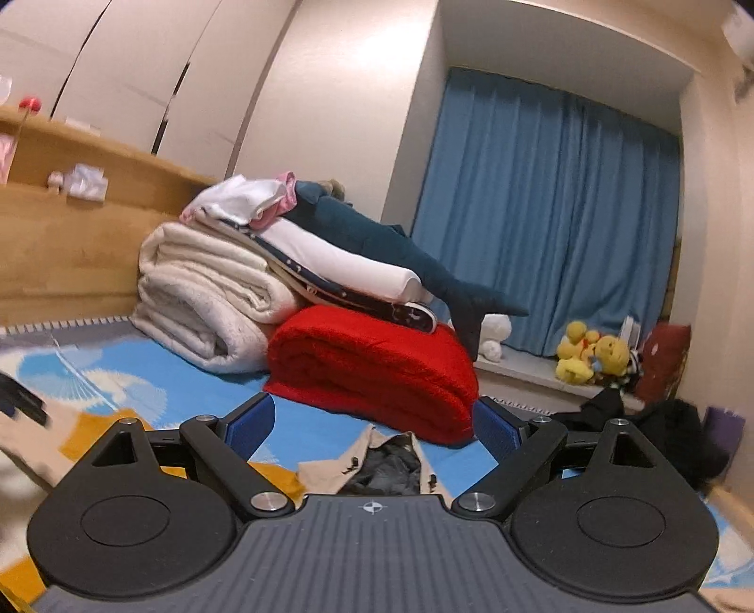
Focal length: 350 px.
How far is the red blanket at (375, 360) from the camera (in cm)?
90.4
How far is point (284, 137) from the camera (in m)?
1.49
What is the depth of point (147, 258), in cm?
106.4
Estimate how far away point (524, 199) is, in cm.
186.1
